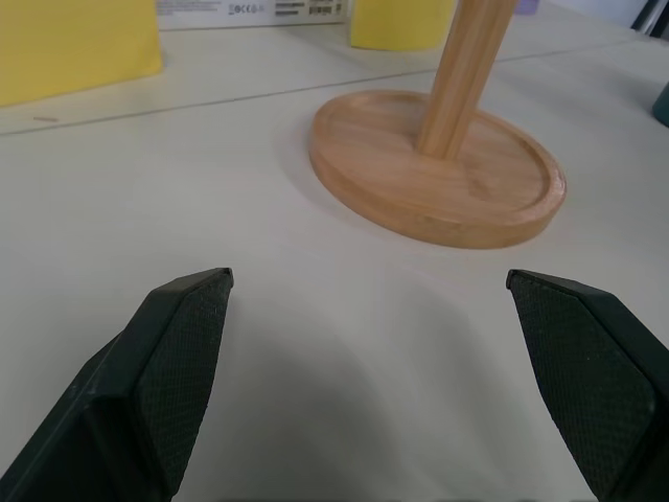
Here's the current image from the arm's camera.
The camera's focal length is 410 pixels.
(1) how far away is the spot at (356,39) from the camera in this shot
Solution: approximately 33.1 cm
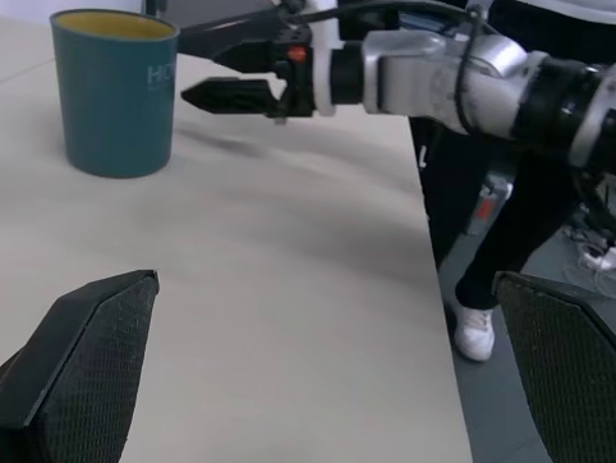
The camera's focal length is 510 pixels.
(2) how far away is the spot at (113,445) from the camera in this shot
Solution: approximately 7.5 cm
